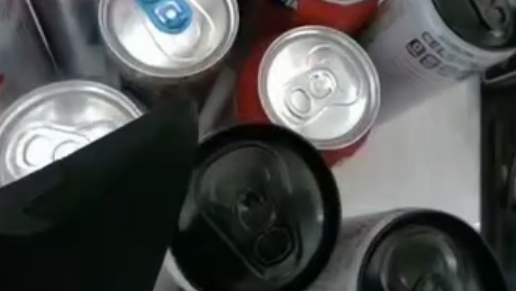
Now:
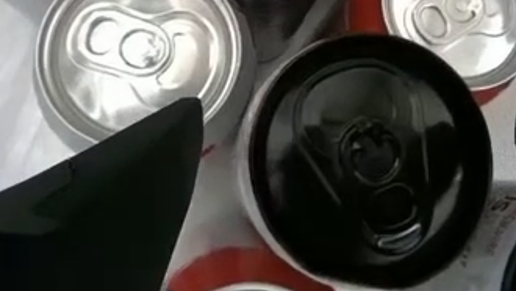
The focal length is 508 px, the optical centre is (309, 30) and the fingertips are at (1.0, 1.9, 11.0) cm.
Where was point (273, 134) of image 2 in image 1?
[184, 207]
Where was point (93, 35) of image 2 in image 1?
[28, 151]
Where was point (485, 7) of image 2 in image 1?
[338, 83]
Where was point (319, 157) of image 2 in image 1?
[217, 219]
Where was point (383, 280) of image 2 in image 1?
out of view
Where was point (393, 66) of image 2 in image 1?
[265, 144]
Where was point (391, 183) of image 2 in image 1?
[270, 229]
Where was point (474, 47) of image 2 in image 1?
[334, 115]
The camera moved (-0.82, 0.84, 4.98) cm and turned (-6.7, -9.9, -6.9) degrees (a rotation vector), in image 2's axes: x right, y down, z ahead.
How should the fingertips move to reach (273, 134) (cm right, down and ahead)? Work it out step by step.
In image 1: (184, 207)
Lens distortion: small, but the point shifts too little to triangulate reliably
Depth by eye: about 11.1 cm
Right of the camera = (x - centre x) * depth / focal length = (273 - 309) * 11.1 / 508 = -0.8 cm
Down from the camera = (y - centre y) * depth / focal length = (134 - 30) * 11.1 / 508 = 2.3 cm
From the fingertips = (right, down, depth) - fingertips = (-0.8, 2.3, 11.1) - (1.0, 1.9, 11.0) = (-1.8, 0.4, 0.1) cm
Between the fingers? yes
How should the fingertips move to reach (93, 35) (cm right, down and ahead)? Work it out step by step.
In image 1: (28, 151)
Lens distortion: small
Without the rotation = (28, 151) rotated by (6.7, 9.9, 6.9) degrees = (129, 57)
Disparity in x = 129 - 93 = 36 px
Pixels from centre = 129 - 309 = -180 px
Depth = (focal length * move right - pixels from centre * move ahead) / disparity = (508 * (-0.82) - (-180) * 4.98) / 36 = (-416.56 - (-896.4)) / 36 = 479.84 / 36 = 13.3 cm
Right of the camera = (x - centre x) * depth / focal length = (93 - 309) * 13.3 / 508 = -5.7 cm
Down from the camera = (y - centre y) * depth / focal length = (35 - 30) * 13.3 / 508 = 0.1 cm
From the fingertips = (right, down, depth) - fingertips = (-5.7, 0.1, 13.3) - (1.0, 1.9, 11.0) = (-6.7, -1.8, 2.3) cm
Between the fingers? no
